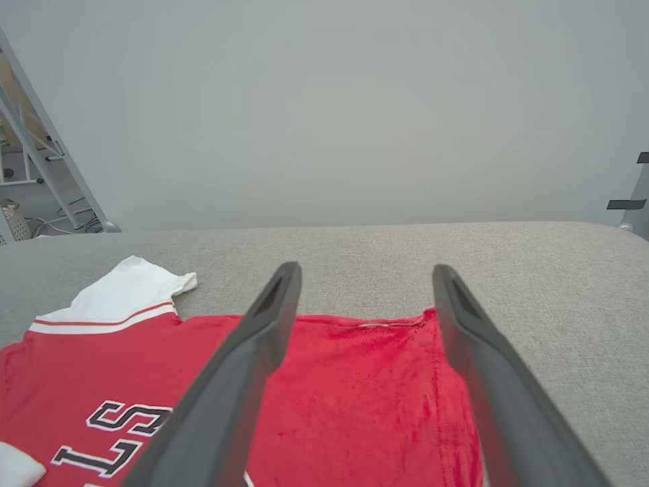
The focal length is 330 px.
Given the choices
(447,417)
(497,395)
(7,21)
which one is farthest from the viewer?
(7,21)

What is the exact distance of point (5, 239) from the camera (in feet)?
3.925

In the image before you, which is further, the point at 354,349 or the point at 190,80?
the point at 190,80

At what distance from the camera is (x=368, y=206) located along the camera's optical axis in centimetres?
68.8

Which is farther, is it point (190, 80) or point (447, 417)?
point (190, 80)

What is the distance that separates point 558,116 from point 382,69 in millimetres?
302

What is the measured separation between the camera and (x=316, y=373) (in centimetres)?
27.4

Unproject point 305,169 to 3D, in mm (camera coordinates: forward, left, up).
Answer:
(671, 38, 149)

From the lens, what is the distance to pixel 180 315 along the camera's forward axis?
0.360 metres

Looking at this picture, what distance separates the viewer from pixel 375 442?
225 mm

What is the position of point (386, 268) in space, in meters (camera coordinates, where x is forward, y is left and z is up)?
(0.377, -0.071, -0.029)

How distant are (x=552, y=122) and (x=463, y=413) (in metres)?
0.519

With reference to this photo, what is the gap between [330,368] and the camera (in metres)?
0.275

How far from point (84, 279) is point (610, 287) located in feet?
2.028

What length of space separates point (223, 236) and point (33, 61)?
1.882 feet

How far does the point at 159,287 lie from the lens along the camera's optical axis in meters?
0.397

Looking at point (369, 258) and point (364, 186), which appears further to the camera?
point (364, 186)

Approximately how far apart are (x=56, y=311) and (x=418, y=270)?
40.6 cm

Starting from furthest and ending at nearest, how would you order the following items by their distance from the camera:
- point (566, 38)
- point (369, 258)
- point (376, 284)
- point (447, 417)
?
point (566, 38)
point (369, 258)
point (376, 284)
point (447, 417)

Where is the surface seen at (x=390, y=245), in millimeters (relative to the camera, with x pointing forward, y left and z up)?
(421, -85, -3)

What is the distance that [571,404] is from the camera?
0.224 metres

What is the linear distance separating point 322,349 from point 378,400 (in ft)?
0.216

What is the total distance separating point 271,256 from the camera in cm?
43.3
